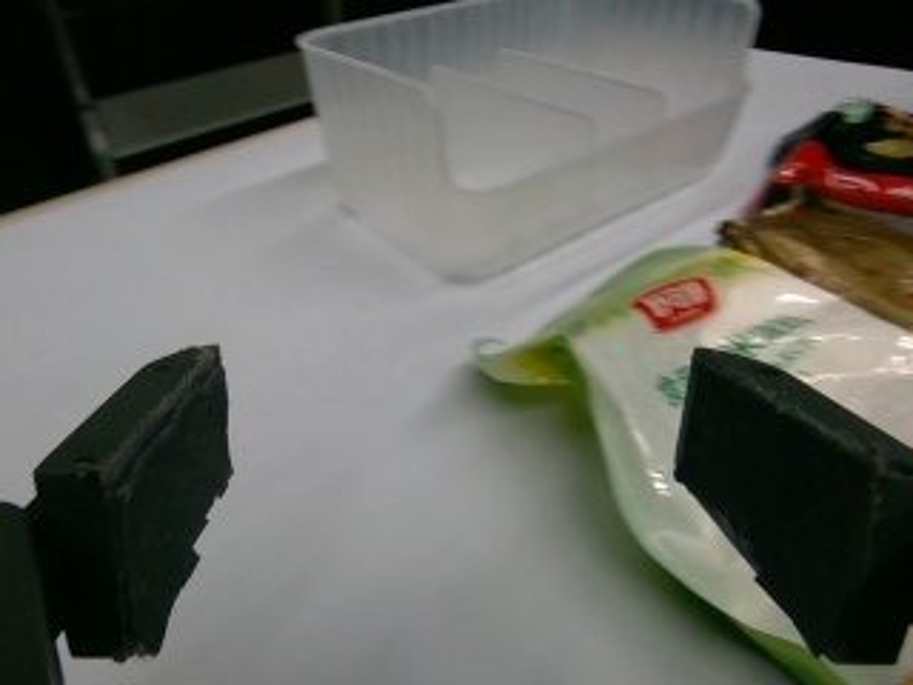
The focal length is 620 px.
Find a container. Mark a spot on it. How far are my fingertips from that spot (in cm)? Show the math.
Where the fingertips would meet: pixel (452, 384), depth ≈ 11.4 cm
Container: pixel (523, 115), depth ≈ 33.1 cm
Ahead = object depth - fingertip depth = 33.1 - 11.4 = 21.7 cm
Right of the fingertips ≈ 5.7 cm
Down from the fingertips ≈ -12.9 cm
Straight-line distance = √(ahead² + right² + down²) = √(21.7² + 5.7² + (-12.9)²) = 25.9 cm
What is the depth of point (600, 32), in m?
0.41
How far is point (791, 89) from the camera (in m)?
0.52
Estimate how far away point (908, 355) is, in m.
0.21
